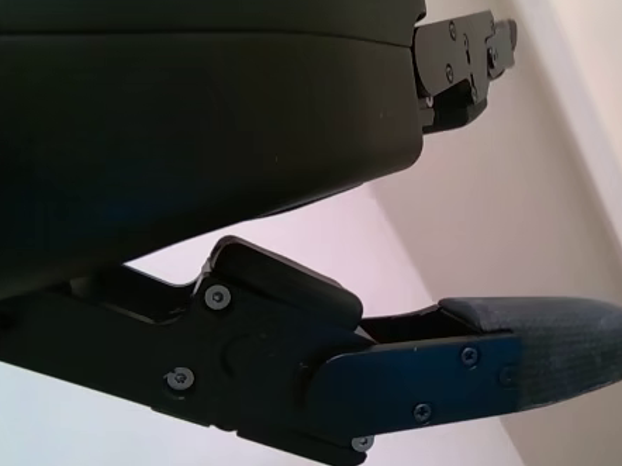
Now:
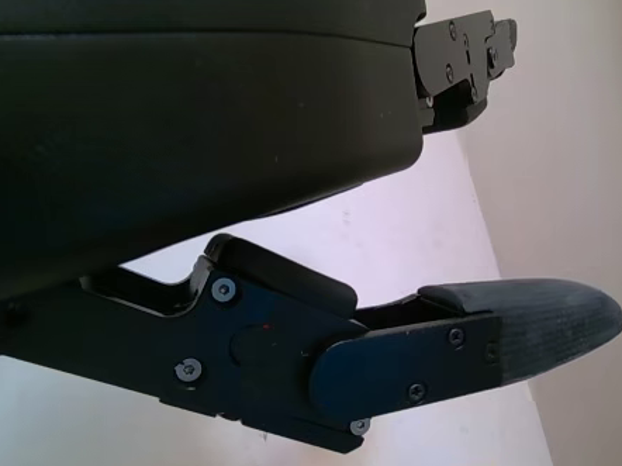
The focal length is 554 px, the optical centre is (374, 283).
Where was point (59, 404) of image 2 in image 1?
out of view
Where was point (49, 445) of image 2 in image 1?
out of view
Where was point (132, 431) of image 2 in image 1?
out of view
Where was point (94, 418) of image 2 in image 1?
out of view
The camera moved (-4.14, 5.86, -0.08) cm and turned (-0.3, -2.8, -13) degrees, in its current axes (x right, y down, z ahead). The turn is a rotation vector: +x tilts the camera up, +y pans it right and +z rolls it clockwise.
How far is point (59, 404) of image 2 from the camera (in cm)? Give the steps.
In image 1: out of view, so can't triangulate
Depth ≈ 15.0 cm
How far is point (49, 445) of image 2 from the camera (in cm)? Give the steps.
In image 1: out of view, so can't triangulate
Depth ≈ 14.6 cm
